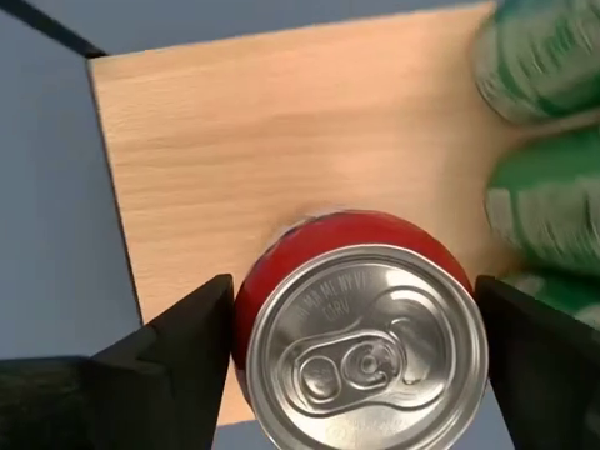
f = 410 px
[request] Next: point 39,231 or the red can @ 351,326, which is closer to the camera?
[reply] the red can @ 351,326
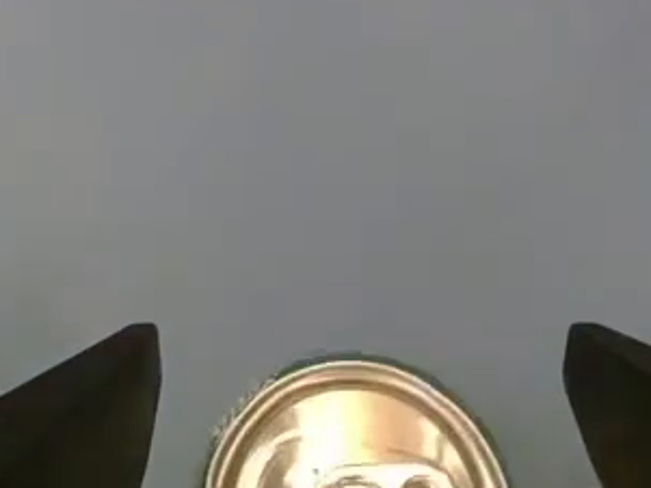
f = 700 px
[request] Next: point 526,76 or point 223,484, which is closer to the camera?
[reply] point 223,484
